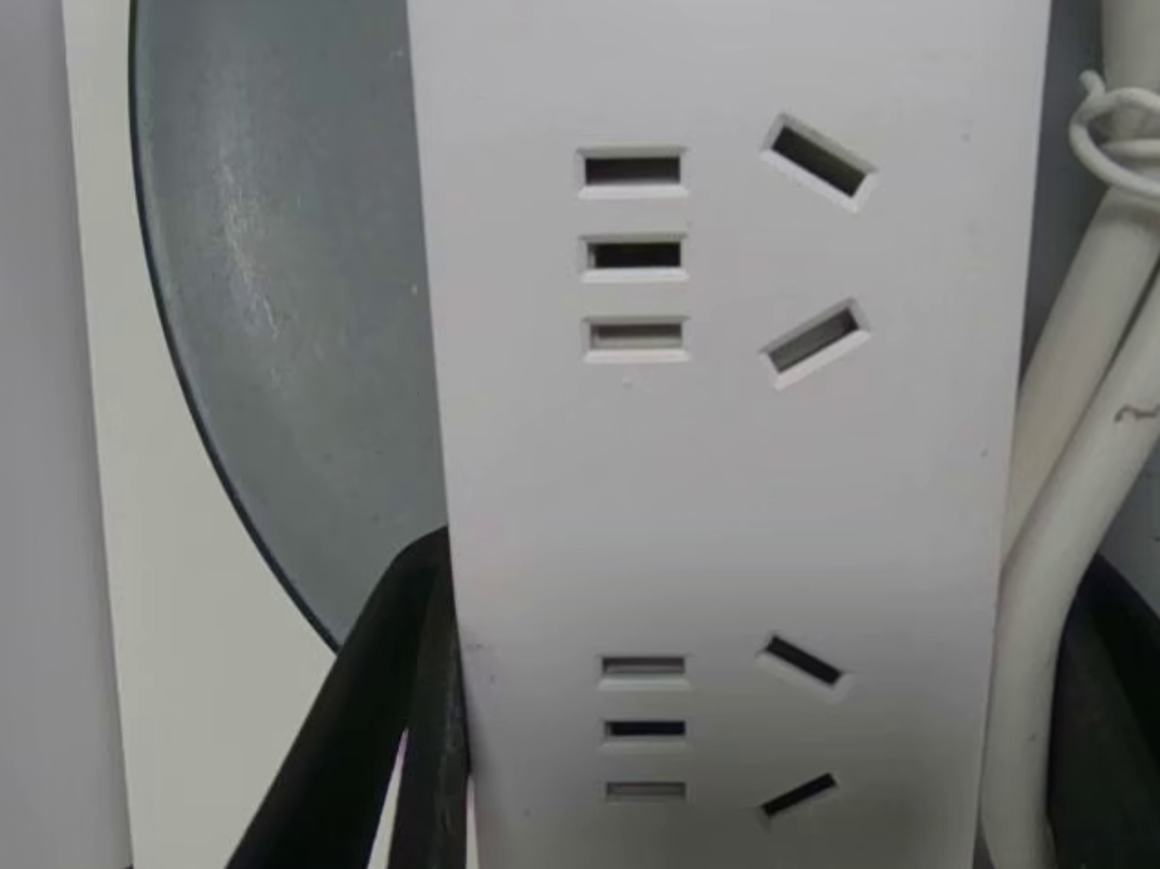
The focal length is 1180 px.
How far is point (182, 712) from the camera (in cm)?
24.3
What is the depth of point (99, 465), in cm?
24.5
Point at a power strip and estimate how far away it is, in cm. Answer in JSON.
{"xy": [729, 107], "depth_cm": 8.8}
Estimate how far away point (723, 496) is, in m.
0.098
